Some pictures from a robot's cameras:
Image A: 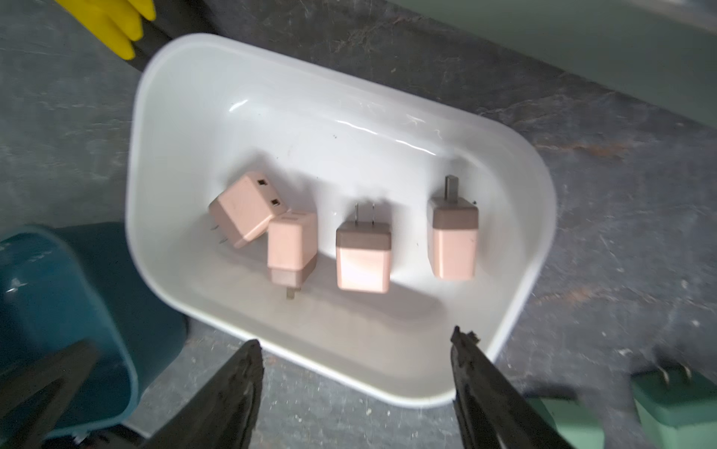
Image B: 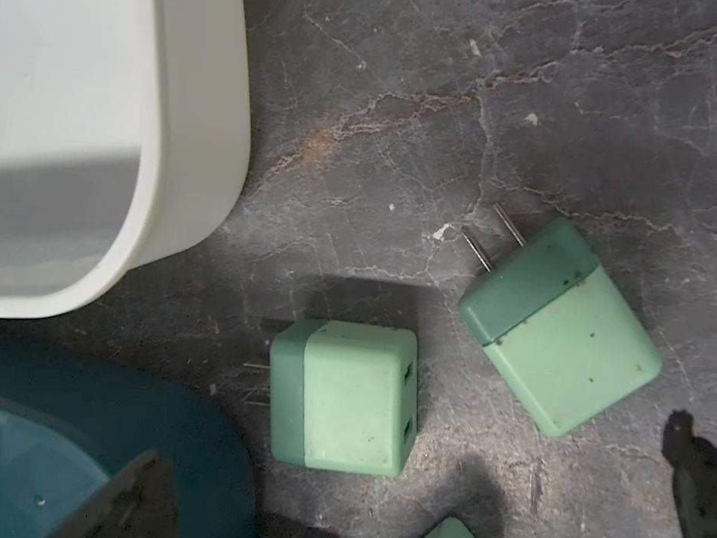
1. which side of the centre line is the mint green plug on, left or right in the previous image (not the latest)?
right
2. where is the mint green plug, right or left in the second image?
right
